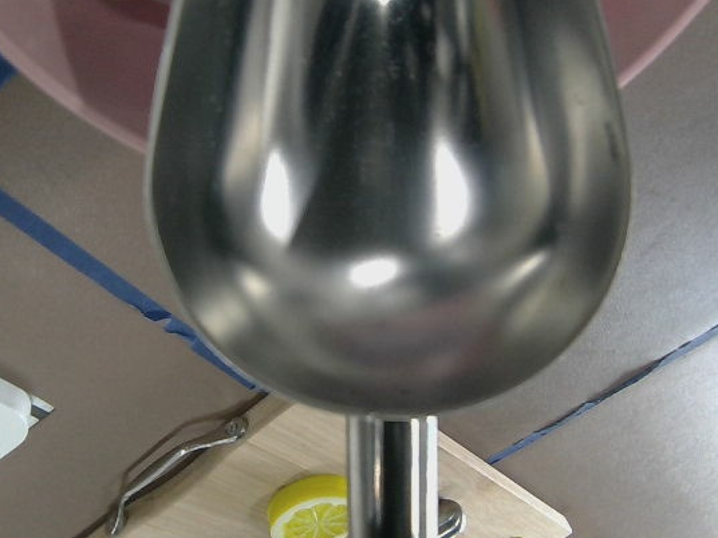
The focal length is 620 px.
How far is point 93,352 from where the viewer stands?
0.299 m

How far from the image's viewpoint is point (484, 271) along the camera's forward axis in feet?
0.356

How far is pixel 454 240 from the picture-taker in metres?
0.107

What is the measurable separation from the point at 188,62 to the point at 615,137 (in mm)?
85

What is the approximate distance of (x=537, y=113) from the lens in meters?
0.116

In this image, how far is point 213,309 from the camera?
0.111 meters

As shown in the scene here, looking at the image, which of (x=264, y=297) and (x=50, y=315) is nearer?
(x=264, y=297)

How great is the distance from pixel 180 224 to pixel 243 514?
32.4cm

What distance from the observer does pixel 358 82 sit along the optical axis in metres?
0.105

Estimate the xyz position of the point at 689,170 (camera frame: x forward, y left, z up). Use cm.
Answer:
(32.7, -17.1, 5.1)

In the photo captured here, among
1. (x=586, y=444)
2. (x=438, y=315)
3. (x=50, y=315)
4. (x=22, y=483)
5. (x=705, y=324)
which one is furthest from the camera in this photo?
(x=586, y=444)

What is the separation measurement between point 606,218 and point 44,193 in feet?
0.698

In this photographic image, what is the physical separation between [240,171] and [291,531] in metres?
0.332

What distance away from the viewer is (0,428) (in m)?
0.295

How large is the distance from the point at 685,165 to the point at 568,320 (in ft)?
0.825

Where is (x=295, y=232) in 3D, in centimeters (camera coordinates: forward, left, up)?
(10.5, 1.1, 0.6)

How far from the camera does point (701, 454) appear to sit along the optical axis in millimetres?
537

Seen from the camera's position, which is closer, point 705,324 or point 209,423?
point 209,423

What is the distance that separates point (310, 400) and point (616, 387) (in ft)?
1.259

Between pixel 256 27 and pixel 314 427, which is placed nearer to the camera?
pixel 256 27

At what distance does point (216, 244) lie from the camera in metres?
0.108

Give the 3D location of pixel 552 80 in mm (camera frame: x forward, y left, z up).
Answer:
(119, -37, 36)

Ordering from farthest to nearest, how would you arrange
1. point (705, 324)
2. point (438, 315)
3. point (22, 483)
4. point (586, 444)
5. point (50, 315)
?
point (586, 444), point (705, 324), point (22, 483), point (50, 315), point (438, 315)
